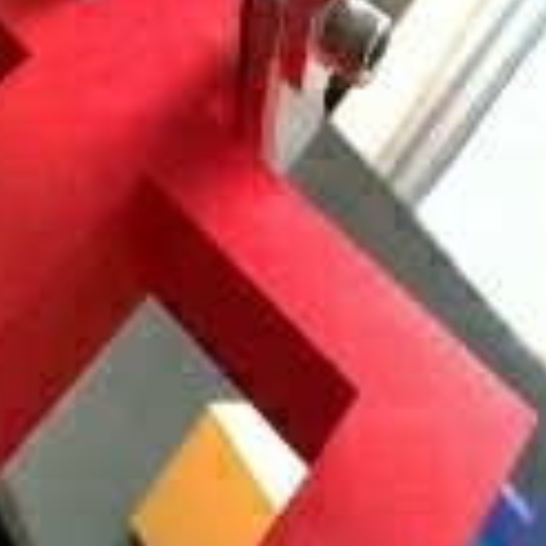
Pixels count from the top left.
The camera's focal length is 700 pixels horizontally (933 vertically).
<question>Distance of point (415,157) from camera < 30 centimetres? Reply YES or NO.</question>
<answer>NO.</answer>
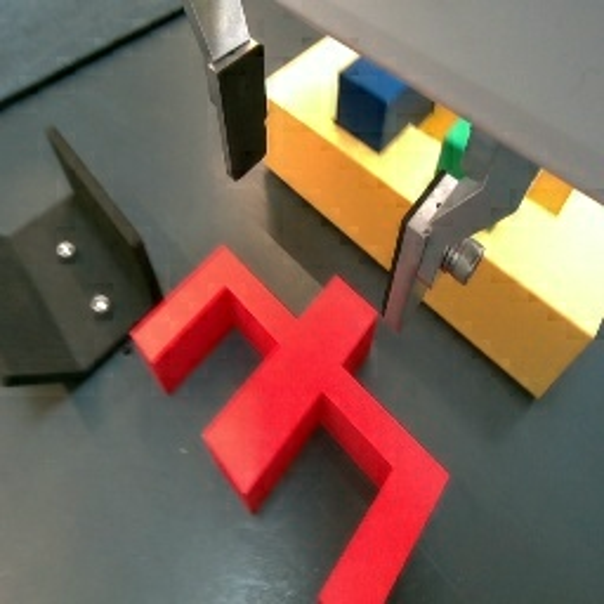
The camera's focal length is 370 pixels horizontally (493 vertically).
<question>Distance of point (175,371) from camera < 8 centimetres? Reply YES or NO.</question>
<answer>NO.</answer>
